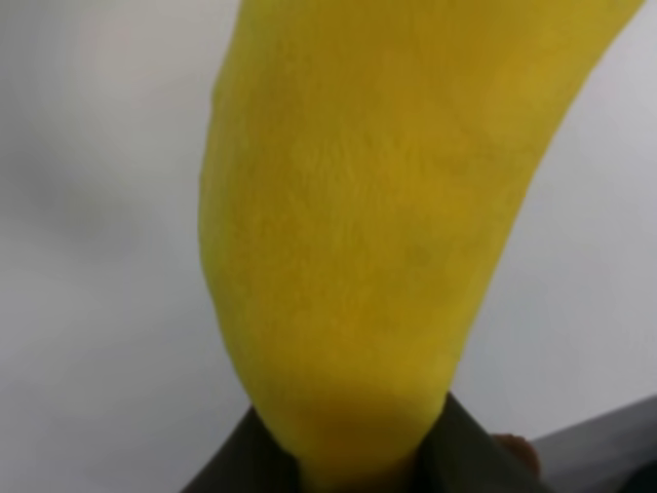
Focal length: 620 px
Measured from the camera, the spot at (24, 279) is 28.3 centimetres away.
The direct distance between the spot at (160, 178) and the spot at (76, 456) works out to 15.3 centimetres.
Looking through the camera, the spot at (559, 138) is about 27.7 centimetres away.
The camera's distance to the spot at (72, 254) comes out to 28.1 centimetres.
The camera is separated from the spot at (192, 356) by 30.3 centimetres.
